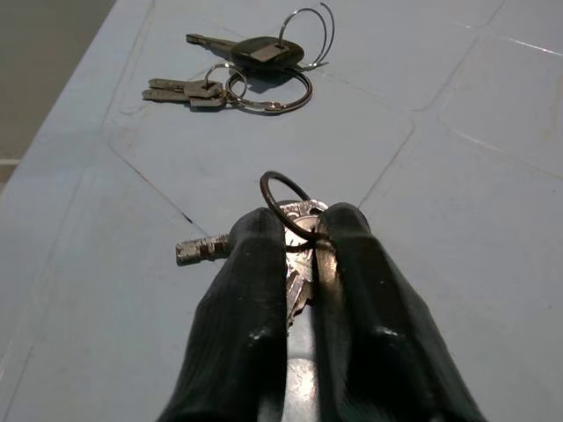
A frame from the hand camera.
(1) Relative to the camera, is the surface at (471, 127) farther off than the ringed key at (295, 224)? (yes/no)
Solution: Yes
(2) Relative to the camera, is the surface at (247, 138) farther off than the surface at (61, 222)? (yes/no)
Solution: Yes
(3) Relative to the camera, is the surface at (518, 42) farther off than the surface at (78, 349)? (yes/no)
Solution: Yes
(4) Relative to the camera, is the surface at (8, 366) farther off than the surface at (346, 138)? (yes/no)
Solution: No
